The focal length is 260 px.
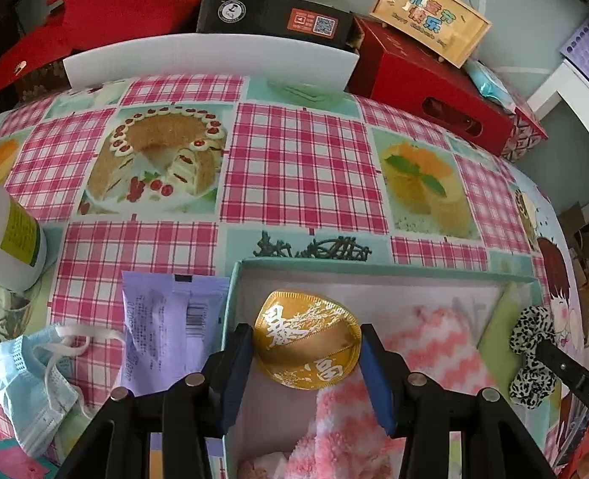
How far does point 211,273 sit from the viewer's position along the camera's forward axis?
0.485 ft

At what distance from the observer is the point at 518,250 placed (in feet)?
0.747

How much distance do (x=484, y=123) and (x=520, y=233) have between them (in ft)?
0.784

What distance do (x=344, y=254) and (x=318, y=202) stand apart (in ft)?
0.137

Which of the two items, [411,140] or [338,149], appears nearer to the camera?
[338,149]

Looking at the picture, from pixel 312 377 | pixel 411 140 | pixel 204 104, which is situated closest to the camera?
pixel 312 377

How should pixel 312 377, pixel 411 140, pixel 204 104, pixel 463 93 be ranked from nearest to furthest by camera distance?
pixel 312 377, pixel 204 104, pixel 411 140, pixel 463 93

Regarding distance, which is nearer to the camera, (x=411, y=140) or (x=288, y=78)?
(x=411, y=140)

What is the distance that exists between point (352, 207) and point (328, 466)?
0.536 ft

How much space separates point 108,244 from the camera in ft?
0.459

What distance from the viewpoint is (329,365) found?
0.341 feet

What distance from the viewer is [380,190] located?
0.662 ft

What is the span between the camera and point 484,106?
12.83 inches

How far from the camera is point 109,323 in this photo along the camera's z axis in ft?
0.396

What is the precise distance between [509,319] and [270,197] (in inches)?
9.40

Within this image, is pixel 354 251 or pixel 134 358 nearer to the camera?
pixel 134 358

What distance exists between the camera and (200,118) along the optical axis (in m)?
0.194

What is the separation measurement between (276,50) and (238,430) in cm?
34.8

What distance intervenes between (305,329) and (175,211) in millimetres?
113

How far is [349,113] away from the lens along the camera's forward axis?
235 millimetres

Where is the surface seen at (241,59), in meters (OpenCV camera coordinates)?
(-0.063, -0.212, 0.248)

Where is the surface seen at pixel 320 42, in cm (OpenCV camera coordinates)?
(2.9, -24.0, 24.7)

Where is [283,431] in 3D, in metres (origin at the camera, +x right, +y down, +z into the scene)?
(-0.007, 0.104, 0.114)
